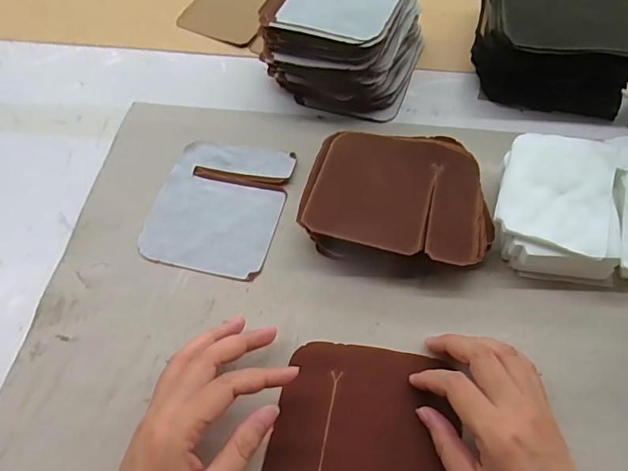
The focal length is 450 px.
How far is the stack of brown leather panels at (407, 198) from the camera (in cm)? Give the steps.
Edges: (296, 215), (494, 233)
Physical size ≈ 17.1 cm
Apparent size = √((494 − 296)² + (233 − 215)²) = 199 px
Depth = focal length × physical size / apparent size = 450 × 17.1 / 199 = 38.7 cm
